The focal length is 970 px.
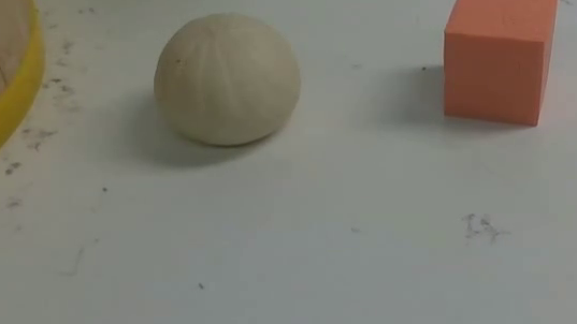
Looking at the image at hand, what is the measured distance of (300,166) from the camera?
33.9cm

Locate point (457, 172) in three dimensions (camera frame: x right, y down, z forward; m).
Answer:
(0.057, 0.003, 0.329)

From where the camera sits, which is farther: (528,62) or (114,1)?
(114,1)

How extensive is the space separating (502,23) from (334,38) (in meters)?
0.087

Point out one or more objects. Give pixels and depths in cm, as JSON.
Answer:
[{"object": "beige bun", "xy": [226, 79], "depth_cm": 33.1}, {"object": "orange-red block", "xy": [500, 56], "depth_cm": 32.9}]

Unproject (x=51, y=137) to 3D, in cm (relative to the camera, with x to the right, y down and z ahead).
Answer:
(-8.6, -0.8, 36.6)

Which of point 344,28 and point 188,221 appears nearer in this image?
point 188,221

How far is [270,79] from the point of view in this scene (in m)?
0.336

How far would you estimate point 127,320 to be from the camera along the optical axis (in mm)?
293

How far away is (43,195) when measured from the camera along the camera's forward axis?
1.117ft

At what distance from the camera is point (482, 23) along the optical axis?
333 millimetres

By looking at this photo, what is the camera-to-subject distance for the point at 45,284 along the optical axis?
30.8 cm

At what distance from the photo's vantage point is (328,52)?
1.285 ft

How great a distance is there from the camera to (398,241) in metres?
0.306

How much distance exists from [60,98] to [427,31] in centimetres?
14.6

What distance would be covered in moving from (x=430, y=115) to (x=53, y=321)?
15.0 cm

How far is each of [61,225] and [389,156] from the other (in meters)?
0.113
